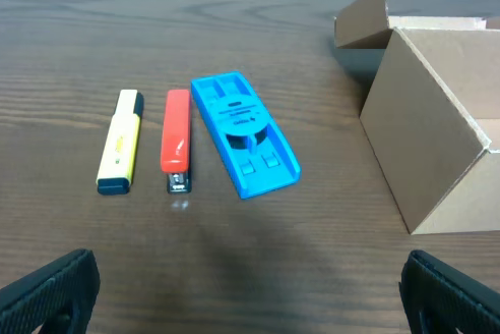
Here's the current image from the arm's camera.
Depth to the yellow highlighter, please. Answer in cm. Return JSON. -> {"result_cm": 25.4}
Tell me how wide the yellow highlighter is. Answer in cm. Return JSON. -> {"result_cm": 2.6}
